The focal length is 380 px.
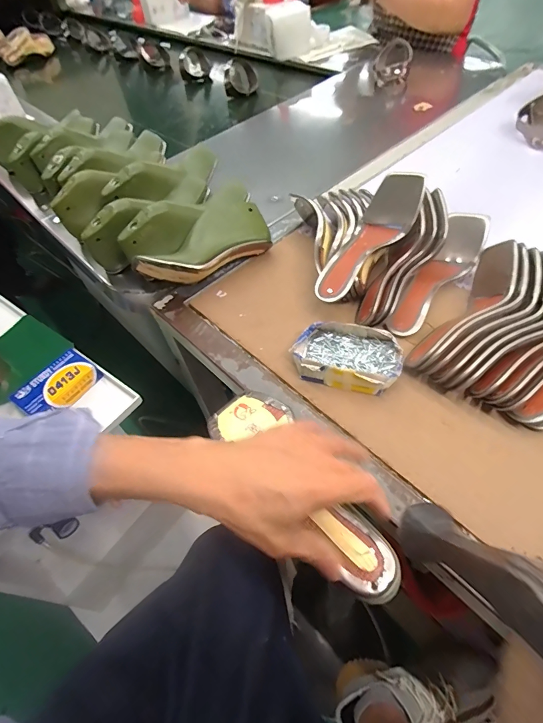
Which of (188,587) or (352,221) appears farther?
(352,221)

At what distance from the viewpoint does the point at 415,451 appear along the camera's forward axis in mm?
414

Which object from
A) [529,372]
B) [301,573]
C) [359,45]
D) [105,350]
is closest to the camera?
[529,372]

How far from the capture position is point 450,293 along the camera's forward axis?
1.798 feet

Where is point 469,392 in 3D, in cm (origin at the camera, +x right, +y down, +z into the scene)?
(22.9, 3.6, 44.2)

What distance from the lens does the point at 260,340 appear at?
528mm

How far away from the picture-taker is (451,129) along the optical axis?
33.04 inches

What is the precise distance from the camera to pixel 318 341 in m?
0.51

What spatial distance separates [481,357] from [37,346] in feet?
2.48

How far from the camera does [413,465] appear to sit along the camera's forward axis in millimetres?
405

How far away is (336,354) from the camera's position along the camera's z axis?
0.49 metres

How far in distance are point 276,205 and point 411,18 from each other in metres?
0.90

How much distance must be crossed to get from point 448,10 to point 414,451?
1369mm

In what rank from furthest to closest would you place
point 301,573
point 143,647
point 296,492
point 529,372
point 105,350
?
point 105,350, point 301,573, point 143,647, point 529,372, point 296,492

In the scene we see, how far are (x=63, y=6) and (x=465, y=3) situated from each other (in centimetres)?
209.0

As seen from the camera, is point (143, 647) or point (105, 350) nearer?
point (143, 647)

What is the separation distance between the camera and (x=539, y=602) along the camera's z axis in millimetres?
113

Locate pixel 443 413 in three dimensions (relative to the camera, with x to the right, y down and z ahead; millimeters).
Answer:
(197, 60, 437)

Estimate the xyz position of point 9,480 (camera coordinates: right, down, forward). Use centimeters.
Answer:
(-17.5, 8.0, 25.8)

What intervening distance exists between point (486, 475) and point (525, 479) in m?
0.04

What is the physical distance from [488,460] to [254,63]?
1.41 meters

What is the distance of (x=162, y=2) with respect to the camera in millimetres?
1663

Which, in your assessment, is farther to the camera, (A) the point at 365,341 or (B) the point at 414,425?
(A) the point at 365,341
